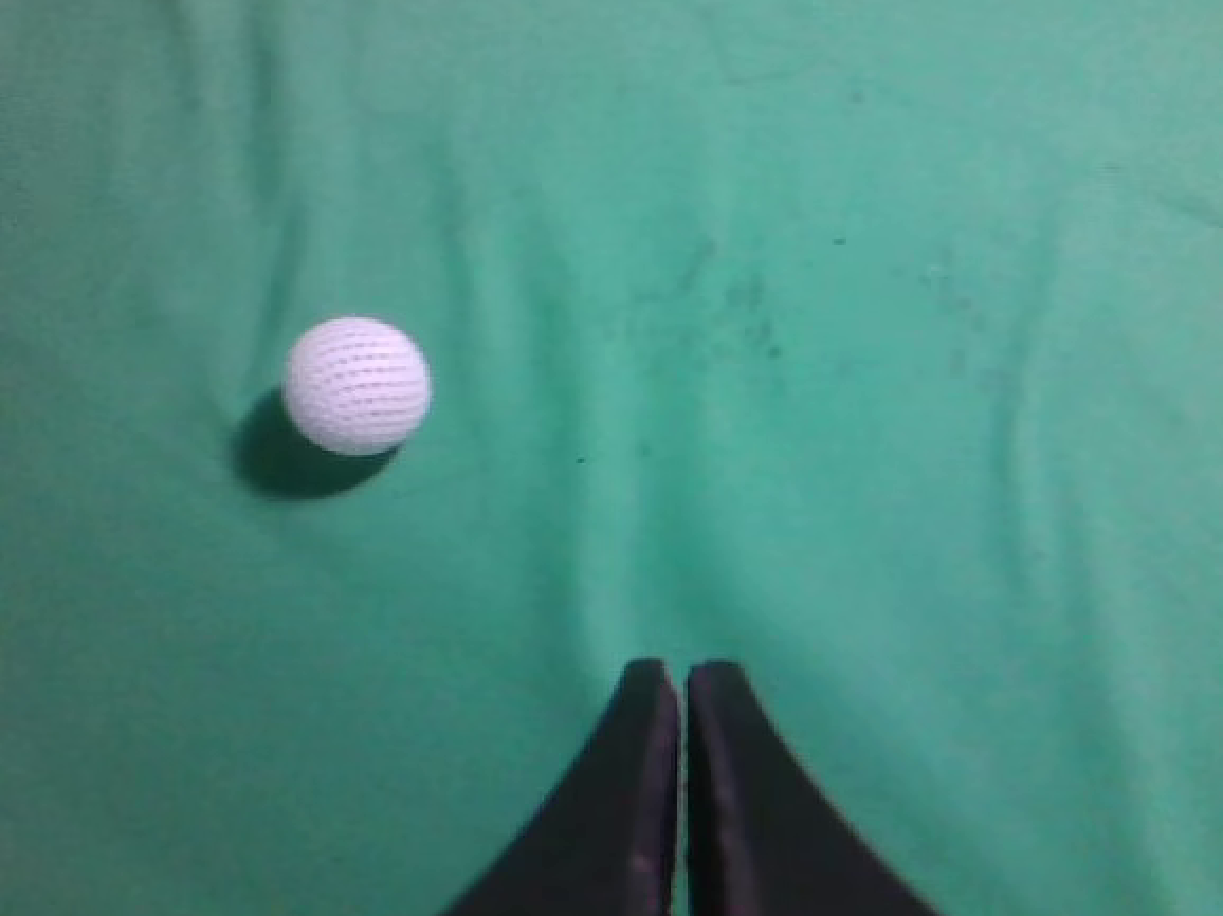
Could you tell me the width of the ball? approx. 4.0 cm
